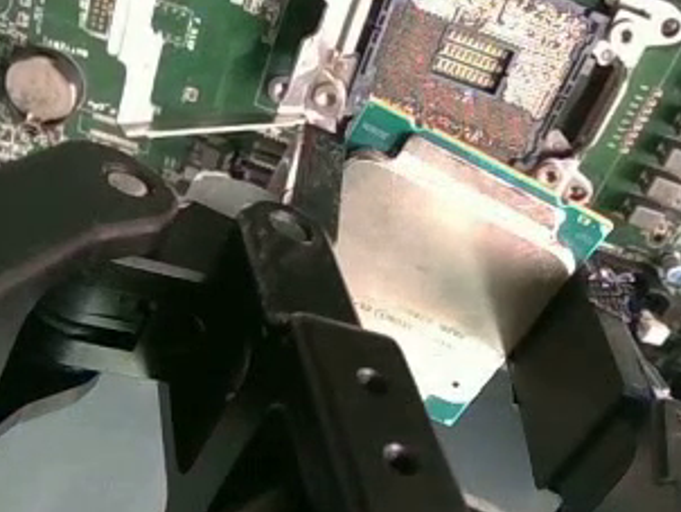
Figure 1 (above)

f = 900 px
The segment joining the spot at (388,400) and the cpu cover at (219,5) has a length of 7.4 inches.
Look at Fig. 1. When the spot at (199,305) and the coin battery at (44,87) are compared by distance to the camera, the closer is the spot at (199,305).
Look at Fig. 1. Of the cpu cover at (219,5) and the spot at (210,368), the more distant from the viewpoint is the cpu cover at (219,5).
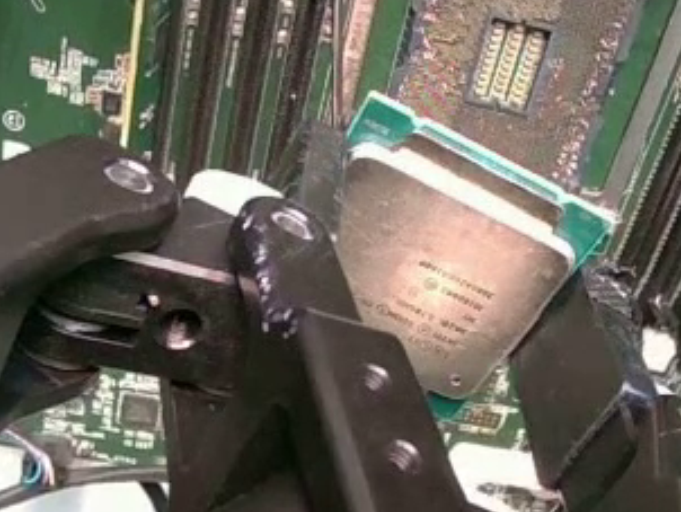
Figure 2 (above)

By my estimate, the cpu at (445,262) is 5.8 inches from the camera.
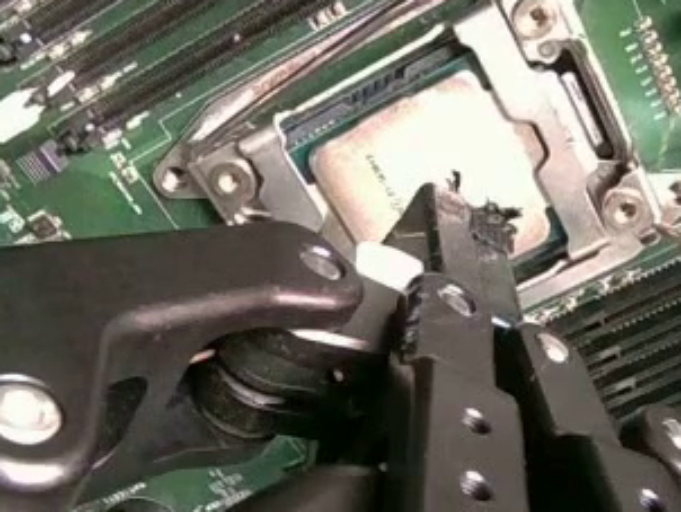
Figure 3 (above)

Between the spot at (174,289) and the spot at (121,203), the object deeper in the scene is the spot at (121,203).
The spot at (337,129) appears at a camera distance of 7.3 inches.
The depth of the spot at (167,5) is 6.9 inches.
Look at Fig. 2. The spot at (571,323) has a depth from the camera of 5.6 inches.
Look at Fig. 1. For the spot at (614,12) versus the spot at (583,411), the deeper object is the spot at (614,12).
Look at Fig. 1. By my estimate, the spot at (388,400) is 3.4 inches from the camera.
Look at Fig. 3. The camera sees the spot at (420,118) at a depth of 7.1 inches.
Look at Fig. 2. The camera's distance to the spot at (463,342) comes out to 6.1 inches.
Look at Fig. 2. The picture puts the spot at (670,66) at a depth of 8.1 inches.
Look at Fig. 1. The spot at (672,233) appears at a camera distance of 11.0 inches.
